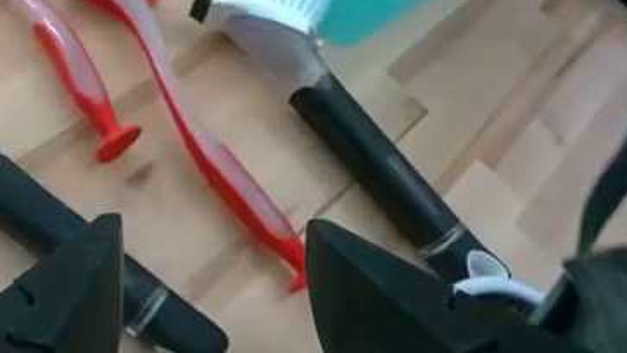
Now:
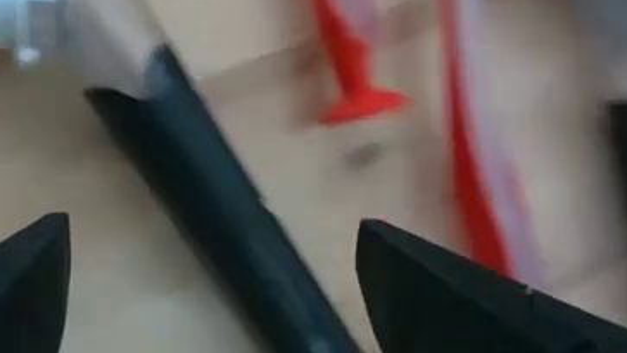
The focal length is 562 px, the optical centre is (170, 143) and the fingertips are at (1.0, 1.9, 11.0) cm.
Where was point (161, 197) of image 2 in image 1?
[9, 232]
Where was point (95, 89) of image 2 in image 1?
out of view
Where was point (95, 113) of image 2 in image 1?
out of view
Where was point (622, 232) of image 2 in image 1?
[341, 174]
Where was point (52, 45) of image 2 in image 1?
out of view
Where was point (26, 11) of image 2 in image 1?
out of view
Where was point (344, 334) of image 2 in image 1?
[141, 270]
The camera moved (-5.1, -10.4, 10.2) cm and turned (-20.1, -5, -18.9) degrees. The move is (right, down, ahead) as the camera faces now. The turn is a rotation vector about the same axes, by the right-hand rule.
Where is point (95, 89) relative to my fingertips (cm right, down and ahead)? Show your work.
Same point in image 1: out of view, so can't triangulate
Depth by eye: about 18.1 cm
Right of the camera = (x - centre x) * depth / focal length = (95 - 170) * 18.1 / 562 = -2.4 cm
Down from the camera = (y - centre y) * depth / focal length = (89 - 143) * 18.1 / 562 = -1.7 cm
Offset = (right, down, depth) - fingertips = (-2.4, -1.7, 18.1) - (1.0, 1.9, 11.0) = (-3.4, -3.6, 7.1) cm
Between the fingers? no
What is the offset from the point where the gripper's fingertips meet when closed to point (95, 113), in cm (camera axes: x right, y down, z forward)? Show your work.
Same point in image 1: out of view, so can't triangulate
Depth by eye: about 18.7 cm
Right of the camera = (x - centre x) * depth / focal length = (95 - 170) * 18.7 / 562 = -2.5 cm
Down from the camera = (y - centre y) * depth / focal length = (113 - 143) * 18.7 / 562 = -1.0 cm
Offset = (right, down, depth) - fingertips = (-2.5, -1.0, 18.7) - (1.0, 1.9, 11.0) = (-3.5, -2.9, 7.7) cm
Between the fingers? no
